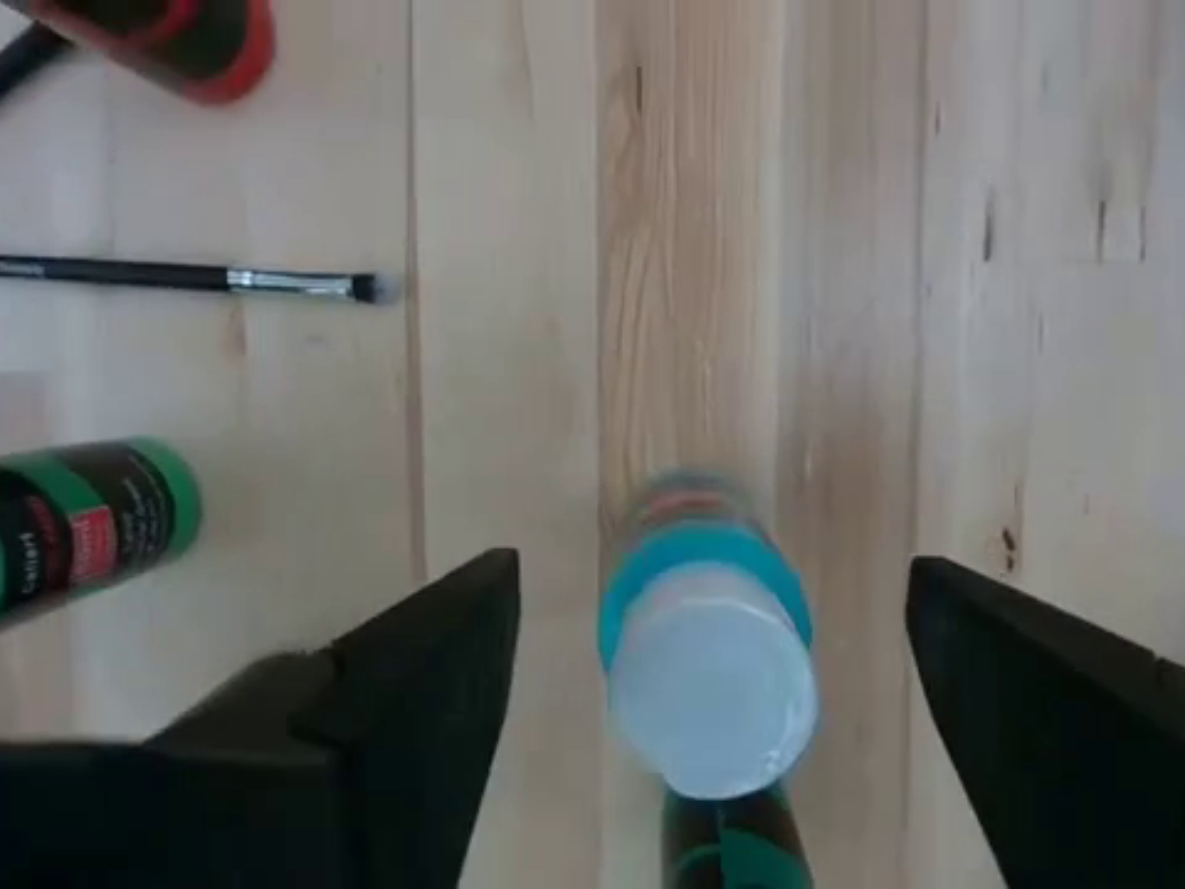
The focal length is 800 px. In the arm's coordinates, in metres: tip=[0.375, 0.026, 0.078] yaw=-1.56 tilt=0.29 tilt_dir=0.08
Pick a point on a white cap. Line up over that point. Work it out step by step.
White cap: pixel (702, 655)
Spot straight below the gripper: (719, 584)
Gap right in the image ≈ -0.002 m
Gap up in the image ≈ -0.010 m
Image right, in the arm's axes = (cos(yaw), sin(yaw)) = (cos(-1.56), sin(-1.56)) = (0.011, -1.000)
Image up, in the arm's axes = (-sin(yaw), cos(yaw)) = (1.000, 0.011)
Move = gap right · image right + gap up · image up = -0.002 · (0.011, -1.000) + (-0.010) · (1.000, 0.011) = (-0.010, 0.002) m
Goal = tip + move = (0.375, 0.026) + (-0.010, 0.002) = (0.365, 0.028) m
Length of the move = √((-0.010)² + 0.002²) = 0.010 m
Already lined up (within 0.02 m)? 0.010 < 0.02, so yes
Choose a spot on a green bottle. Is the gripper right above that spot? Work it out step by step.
Green bottle: pixel (25, 544)
Spot straight below the gripper: (719, 584)
Gap right in the image ≈ -0.126 m
Gap up in the image ≈ -0.003 m
Image right, in the arm's axes = (cos(yaw), sin(yaw)) = (cos(-1.56), sin(-1.56)) = (0.011, -1.000)
Image up, in the arm's axes = (-sin(yaw), cos(yaw)) = (1.000, 0.011)
Move = gap right · image right + gap up · image up = -0.126 · (0.011, -1.000) + (-0.003) · (1.000, 0.011) = (-0.004, 0.126) m
Goal = tip + move = (0.375, 0.026) + (-0.004, 0.126) = (0.371, 0.152) m
Length of the move = √((-0.004)² + 0.126²) = 0.126 m
Lined up (within 0.02 m)? 0.126 ≥ 0.02, so no
